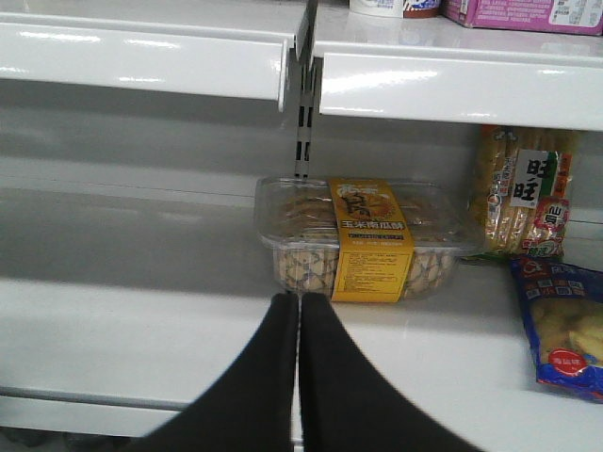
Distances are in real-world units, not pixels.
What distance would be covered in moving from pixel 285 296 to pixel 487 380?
0.387m

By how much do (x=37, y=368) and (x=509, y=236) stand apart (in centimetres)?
53.2

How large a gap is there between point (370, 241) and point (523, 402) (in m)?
0.193

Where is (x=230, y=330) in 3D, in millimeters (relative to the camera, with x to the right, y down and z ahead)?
(-73, 121, 473)

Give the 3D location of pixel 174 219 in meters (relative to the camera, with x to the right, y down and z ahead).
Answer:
(-0.178, 0.011, 0.653)

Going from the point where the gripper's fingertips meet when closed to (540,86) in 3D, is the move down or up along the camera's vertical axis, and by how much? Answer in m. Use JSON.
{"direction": "up", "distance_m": 0.089}

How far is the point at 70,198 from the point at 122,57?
0.510 meters

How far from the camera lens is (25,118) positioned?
2.126 ft

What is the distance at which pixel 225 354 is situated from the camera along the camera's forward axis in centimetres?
44.6

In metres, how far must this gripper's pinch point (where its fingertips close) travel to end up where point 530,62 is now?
0.179

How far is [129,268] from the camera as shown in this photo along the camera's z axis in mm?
552

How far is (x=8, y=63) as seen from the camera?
24.8cm

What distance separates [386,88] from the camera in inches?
8.77

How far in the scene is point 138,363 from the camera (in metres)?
0.430

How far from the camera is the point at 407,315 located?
504 millimetres

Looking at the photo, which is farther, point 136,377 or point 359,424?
point 136,377

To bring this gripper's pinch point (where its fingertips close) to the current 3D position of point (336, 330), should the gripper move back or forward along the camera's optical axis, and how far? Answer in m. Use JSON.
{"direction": "back", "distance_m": 0.024}

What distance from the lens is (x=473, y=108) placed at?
224 millimetres

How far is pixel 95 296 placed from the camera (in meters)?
0.507

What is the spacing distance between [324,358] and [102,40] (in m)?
0.224

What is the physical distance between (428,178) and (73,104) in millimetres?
496

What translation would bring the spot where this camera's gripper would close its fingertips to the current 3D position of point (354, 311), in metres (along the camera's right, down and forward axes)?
(0.057, 0.078, 0.384)

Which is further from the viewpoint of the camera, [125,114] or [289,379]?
[125,114]

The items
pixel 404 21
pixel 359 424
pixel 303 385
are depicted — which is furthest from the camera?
pixel 404 21

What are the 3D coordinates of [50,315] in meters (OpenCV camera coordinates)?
(-0.255, 0.106, 0.476)

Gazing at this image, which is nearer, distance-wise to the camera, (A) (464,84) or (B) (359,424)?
(B) (359,424)

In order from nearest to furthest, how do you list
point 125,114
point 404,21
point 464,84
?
point 464,84, point 404,21, point 125,114
